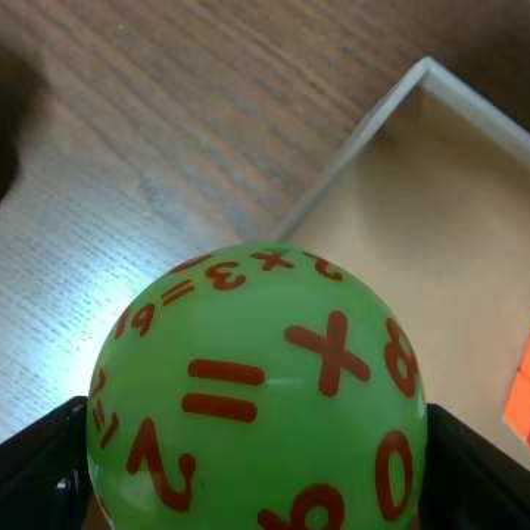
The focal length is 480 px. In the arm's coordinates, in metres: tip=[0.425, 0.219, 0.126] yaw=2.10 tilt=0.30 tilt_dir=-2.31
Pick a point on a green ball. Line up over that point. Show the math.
Green ball: pixel (259, 414)
Going straight down, the gripper lands at: (280, 295)
Offset right in the image ≈ 0.003 m
Offset up in the image ≈ 0.018 m (measured in the arm's xy plane; from this camera angle, the point appears below the landing spot)
Image right, in the arm's axes = (cos(yaw), sin(yaw)) = (cos(2.10), sin(2.10)) = (-0.505, 0.863)
Image up, in the arm's axes = (-sin(yaw), cos(yaw)) = (-0.863, -0.505)
Move = offset right * image right + offset up * image up = 0.003 * (-0.505, 0.863) + 0.018 * (-0.863, -0.505) = (-0.017, -0.007) m
New position = tip + move = (0.425, 0.219) + (-0.017, -0.007) = (0.408, 0.212) m
Distance to move = sqrt((-0.017)^2 + (-0.007)^2) = 0.018 m
Lined up already (within 0.02 m)? 0.018 < 0.02, so yes
